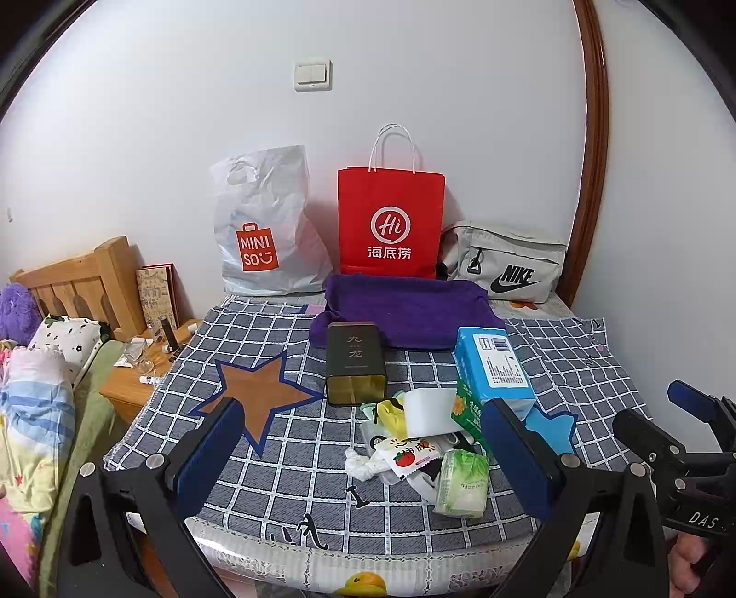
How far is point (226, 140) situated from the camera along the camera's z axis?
56.1cm

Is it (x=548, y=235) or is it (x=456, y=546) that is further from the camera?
(x=548, y=235)

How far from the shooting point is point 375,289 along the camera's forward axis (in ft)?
2.083

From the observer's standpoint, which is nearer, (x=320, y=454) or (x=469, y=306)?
(x=320, y=454)

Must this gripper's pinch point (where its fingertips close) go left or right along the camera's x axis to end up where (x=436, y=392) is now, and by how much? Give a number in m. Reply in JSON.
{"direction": "right", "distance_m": 0.078}

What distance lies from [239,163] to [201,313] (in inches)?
23.08

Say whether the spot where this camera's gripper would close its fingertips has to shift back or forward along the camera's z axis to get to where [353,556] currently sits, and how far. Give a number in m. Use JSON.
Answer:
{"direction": "forward", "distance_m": 0.076}

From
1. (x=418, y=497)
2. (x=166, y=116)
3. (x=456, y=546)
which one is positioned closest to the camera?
(x=456, y=546)

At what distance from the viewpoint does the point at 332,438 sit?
1.100 feet

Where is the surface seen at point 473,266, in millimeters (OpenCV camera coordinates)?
(260, -125, 626)

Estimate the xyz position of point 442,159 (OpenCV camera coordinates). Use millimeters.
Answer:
(198, -399, 604)

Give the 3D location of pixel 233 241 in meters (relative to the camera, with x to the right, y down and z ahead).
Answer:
(-0.273, -0.165, 0.535)

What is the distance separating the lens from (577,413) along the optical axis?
1.136 ft

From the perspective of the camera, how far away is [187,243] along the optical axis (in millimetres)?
712

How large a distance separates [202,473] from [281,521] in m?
0.233

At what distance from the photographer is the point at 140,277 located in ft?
2.367

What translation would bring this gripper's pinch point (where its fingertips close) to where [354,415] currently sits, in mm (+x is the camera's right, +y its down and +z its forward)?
(-12, 96, 239)

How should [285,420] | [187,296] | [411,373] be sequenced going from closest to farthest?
1. [285,420]
2. [411,373]
3. [187,296]

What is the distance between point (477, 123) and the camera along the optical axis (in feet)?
1.777

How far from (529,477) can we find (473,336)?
1.265 ft

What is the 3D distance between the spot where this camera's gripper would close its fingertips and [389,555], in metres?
0.218

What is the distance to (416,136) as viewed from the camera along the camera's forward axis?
574mm

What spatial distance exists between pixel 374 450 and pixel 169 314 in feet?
2.648

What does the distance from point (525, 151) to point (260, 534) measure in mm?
938

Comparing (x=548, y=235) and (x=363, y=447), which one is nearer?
(x=363, y=447)

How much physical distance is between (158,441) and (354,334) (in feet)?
1.102

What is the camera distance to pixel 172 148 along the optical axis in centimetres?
55.0
